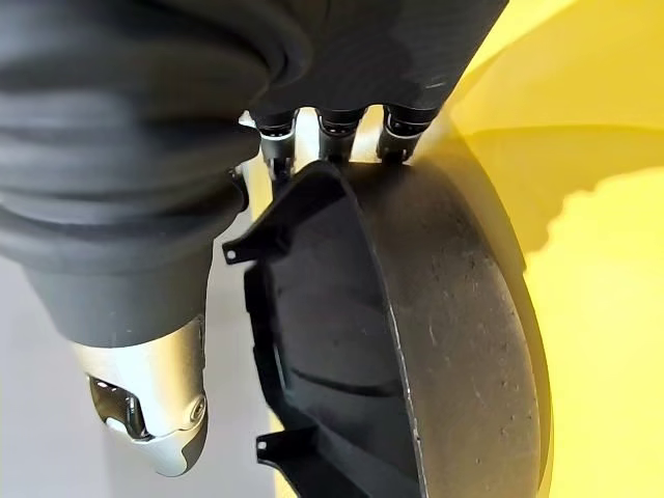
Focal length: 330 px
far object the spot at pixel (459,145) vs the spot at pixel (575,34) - The spot at pixel (459,145).
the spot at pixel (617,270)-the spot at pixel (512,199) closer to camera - The spot at pixel (617,270).
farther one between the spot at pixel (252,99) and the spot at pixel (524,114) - The spot at pixel (524,114).
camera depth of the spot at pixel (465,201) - 123 millimetres.
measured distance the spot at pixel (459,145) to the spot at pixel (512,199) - 31 millimetres.
